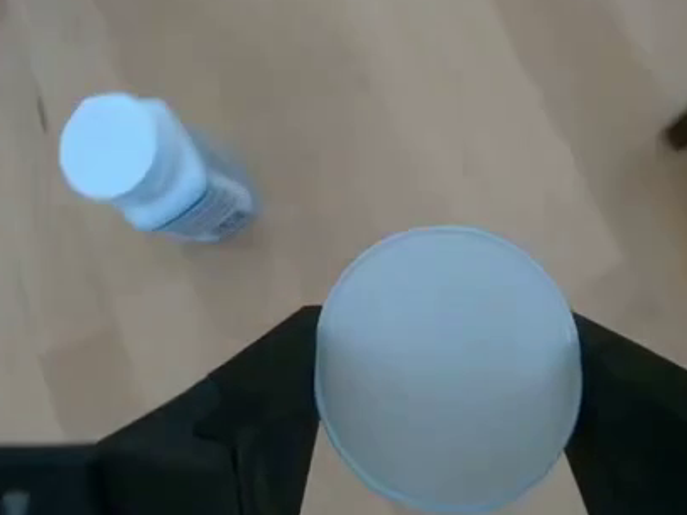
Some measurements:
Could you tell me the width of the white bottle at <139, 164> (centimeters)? 4.1
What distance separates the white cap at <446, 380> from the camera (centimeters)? 8.8
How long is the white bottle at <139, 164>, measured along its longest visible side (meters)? 0.089
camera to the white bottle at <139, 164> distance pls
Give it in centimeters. 19.1
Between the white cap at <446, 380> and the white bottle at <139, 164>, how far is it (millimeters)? 148
